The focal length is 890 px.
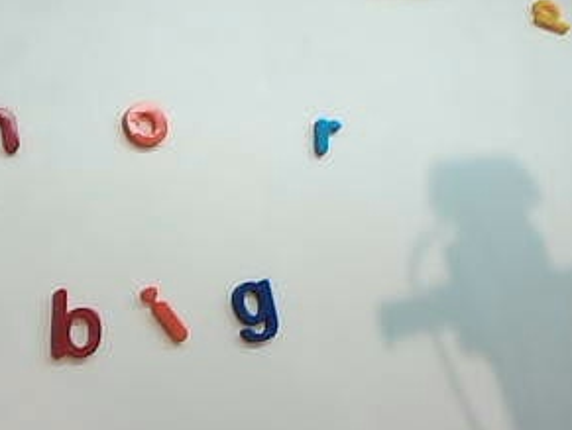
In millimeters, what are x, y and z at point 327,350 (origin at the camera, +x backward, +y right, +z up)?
(-504, 23, -74)

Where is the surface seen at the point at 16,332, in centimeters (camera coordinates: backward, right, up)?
(-42.6, -12.6, -5.5)

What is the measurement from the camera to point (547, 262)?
60.7 cm

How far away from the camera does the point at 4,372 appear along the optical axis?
41.9cm

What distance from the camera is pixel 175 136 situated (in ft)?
1.640

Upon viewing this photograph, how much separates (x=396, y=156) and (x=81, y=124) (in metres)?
0.207

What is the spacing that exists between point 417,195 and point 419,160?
0.026 m

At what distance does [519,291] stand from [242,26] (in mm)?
247

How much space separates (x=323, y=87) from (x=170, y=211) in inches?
5.56

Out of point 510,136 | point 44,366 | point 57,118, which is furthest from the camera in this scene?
point 510,136

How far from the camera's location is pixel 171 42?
1.698 feet

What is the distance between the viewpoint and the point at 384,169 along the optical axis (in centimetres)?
56.5

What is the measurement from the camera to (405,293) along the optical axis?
542mm

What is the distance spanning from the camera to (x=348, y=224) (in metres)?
0.538

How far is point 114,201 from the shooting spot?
18.51 inches

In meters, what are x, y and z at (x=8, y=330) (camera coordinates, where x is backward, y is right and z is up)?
(-0.425, -0.129, -0.053)

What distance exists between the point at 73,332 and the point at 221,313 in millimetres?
79

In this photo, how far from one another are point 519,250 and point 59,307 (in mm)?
310

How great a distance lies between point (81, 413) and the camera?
43.0 cm

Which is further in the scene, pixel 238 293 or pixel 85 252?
pixel 238 293

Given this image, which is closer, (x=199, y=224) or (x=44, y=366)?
(x=44, y=366)

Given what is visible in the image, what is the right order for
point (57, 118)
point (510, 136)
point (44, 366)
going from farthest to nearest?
point (510, 136), point (57, 118), point (44, 366)
